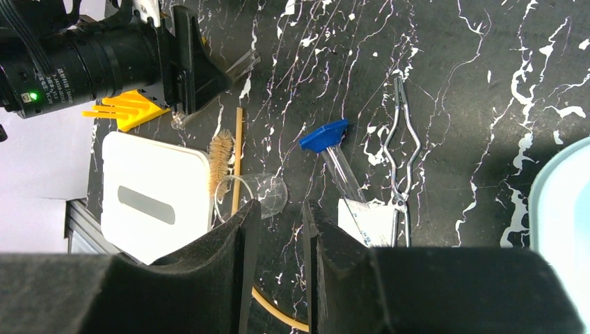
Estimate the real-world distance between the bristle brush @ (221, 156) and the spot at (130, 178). Around 9.1 in
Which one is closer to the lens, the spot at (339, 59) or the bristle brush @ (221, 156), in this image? The spot at (339, 59)
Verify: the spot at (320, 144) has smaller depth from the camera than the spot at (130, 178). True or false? True
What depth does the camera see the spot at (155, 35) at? Around 10.1 in
